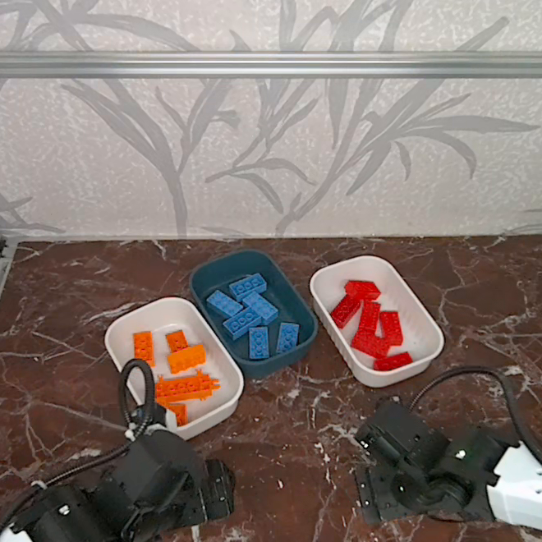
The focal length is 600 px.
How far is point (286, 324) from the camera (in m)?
1.078
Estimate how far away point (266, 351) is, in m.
1.038
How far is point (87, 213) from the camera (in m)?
1.218
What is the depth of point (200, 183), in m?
1.171
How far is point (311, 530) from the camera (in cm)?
86.7
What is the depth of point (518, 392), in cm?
101.0
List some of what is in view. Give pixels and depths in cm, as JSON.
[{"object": "red brick", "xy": [359, 296], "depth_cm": 110.2}, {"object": "red brick centre flat", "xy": [383, 358], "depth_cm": 103.7}, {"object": "blue brick", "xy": [224, 303], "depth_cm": 109.8}, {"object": "blue brick on side", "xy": [247, 286], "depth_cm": 112.5}, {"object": "orange brick", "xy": [182, 359], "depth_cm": 102.3}, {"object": "red brick", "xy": [344, 310], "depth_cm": 108.3}]
